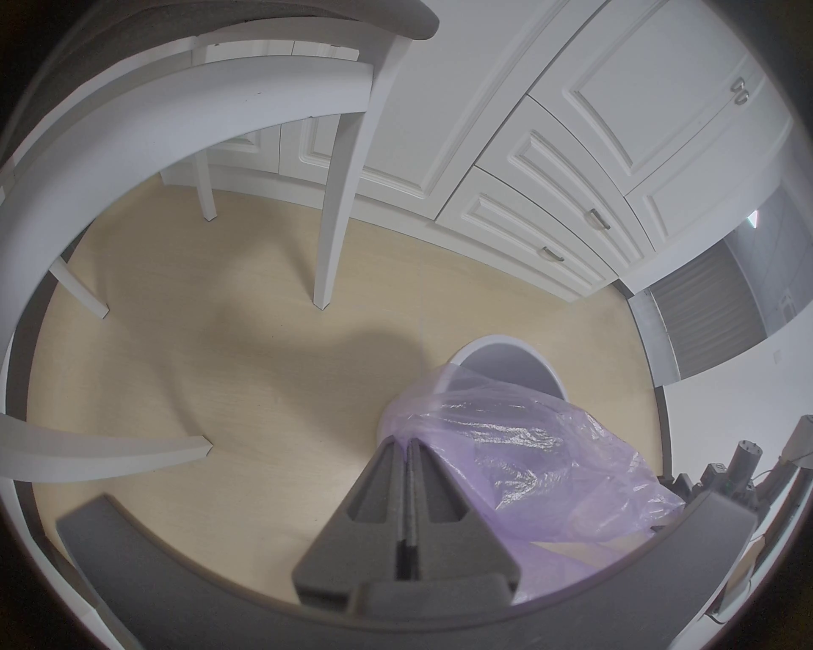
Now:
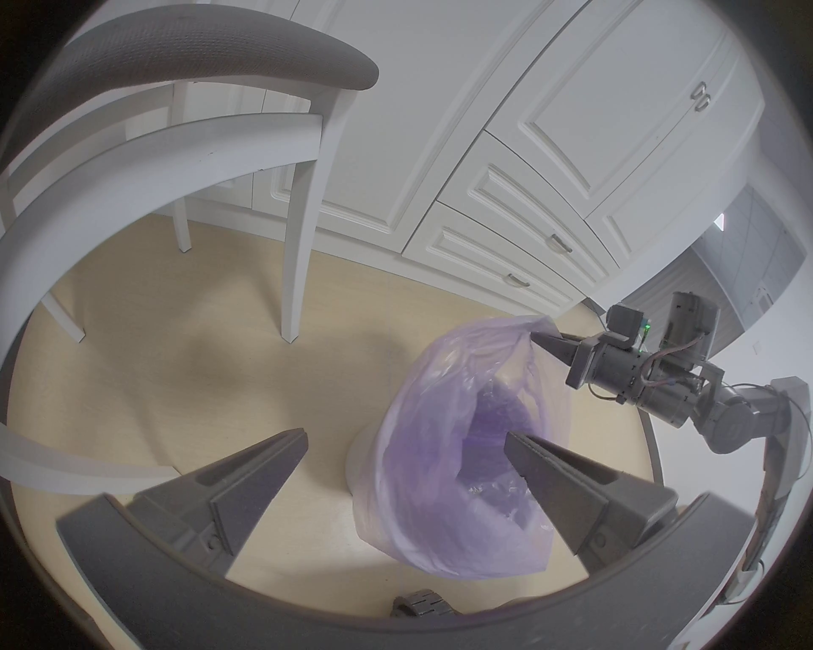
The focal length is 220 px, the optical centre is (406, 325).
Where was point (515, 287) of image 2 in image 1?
[549, 261]
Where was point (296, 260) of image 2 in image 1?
[335, 221]
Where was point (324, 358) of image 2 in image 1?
[357, 325]
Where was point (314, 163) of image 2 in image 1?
[362, 115]
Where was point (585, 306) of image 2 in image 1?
[615, 288]
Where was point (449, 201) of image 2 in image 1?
[488, 166]
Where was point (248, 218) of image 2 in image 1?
[275, 184]
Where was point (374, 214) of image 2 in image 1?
[408, 178]
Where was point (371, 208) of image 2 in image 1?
[405, 172]
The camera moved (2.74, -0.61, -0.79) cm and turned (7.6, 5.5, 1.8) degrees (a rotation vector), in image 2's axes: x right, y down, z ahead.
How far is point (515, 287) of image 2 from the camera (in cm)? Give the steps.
Match in image 1: (549, 261)
Lens distortion: too large to triangulate
Depth by eye ≈ 71.9 cm
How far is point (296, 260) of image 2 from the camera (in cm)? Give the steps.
Match in image 1: (335, 221)
Lens distortion: too large to triangulate
Depth by eye ≈ 24.6 cm
